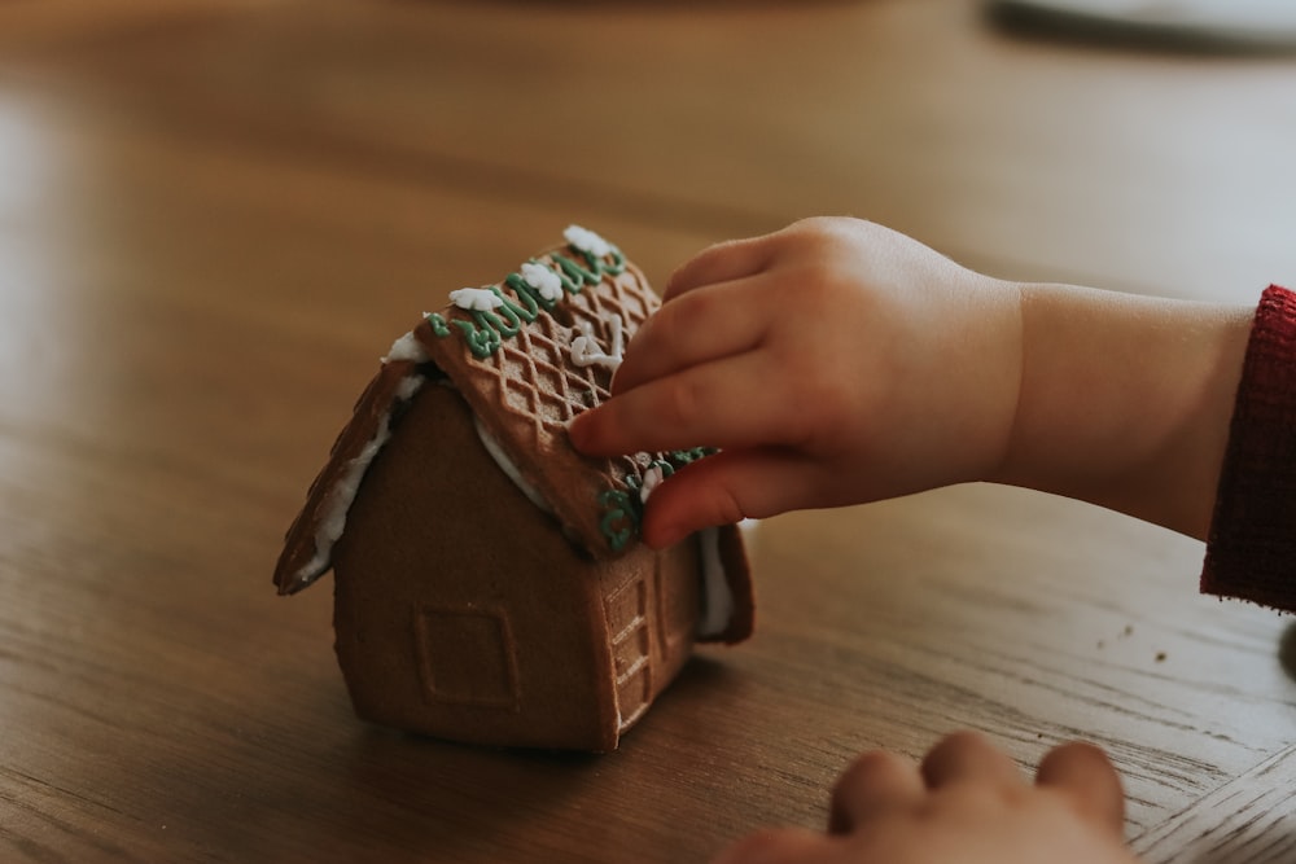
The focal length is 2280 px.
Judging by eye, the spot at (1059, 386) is 18.8 inches from the camera.
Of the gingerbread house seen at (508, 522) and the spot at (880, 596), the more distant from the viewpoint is the spot at (880, 596).
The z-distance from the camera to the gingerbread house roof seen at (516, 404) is 17.8 inches.
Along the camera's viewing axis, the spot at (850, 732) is 19.1 inches out.
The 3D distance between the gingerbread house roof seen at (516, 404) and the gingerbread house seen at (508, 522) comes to 0.9 inches.
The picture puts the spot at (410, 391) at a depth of 17.9 inches.
